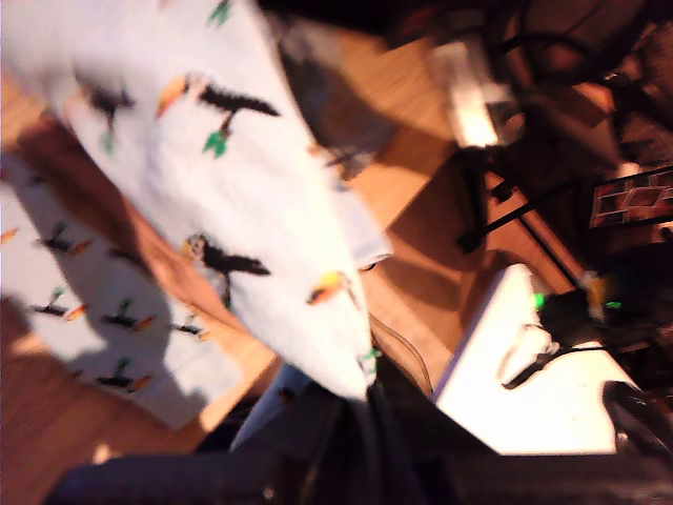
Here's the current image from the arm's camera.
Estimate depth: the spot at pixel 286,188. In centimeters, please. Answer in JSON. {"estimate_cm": 11}
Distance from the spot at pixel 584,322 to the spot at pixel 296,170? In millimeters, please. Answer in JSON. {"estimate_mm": 504}
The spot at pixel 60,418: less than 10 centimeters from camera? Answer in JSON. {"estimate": false}
